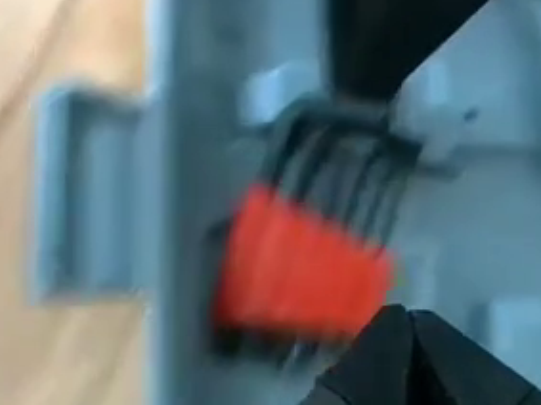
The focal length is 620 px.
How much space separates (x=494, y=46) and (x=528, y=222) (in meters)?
0.048

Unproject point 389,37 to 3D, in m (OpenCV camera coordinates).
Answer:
(0.023, -0.032, 0.118)

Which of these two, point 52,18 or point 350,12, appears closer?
point 350,12

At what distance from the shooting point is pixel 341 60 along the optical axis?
12.7cm

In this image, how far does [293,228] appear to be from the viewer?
132 millimetres

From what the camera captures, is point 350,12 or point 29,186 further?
point 29,186

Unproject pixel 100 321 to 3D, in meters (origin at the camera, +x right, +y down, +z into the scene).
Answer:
(-0.037, 0.026, 0.141)

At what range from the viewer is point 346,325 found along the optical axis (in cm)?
13.0

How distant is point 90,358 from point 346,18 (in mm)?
89

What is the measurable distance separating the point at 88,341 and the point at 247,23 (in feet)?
0.281

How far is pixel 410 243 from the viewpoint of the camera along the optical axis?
0.147 metres

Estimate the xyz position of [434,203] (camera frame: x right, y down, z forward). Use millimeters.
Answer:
(41, 0, 150)

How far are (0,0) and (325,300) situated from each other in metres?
0.106

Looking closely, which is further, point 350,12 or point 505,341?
point 505,341

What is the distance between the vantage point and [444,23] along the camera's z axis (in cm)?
11.6

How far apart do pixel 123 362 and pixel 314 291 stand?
0.149 feet

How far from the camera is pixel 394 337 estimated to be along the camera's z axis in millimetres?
89

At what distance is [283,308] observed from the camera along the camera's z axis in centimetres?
12.9

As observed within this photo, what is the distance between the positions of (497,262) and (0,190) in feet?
0.386

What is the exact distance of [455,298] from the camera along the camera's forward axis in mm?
146

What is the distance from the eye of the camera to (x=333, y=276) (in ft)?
0.428
